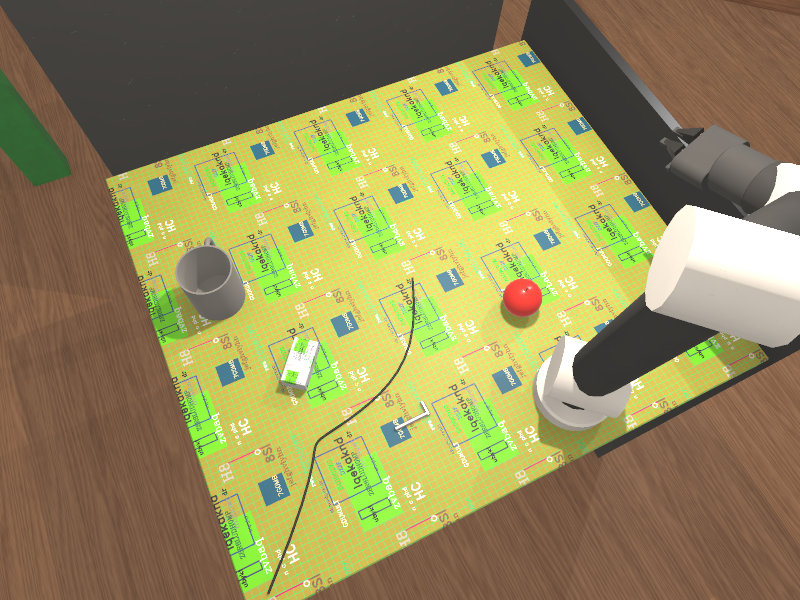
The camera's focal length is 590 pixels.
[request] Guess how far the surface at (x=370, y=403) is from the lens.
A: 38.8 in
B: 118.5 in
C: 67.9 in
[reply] A
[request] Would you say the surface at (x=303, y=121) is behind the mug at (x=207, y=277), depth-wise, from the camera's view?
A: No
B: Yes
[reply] B
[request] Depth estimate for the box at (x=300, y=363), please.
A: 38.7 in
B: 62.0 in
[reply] A
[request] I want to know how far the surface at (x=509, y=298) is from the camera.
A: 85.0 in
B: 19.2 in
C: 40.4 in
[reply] C
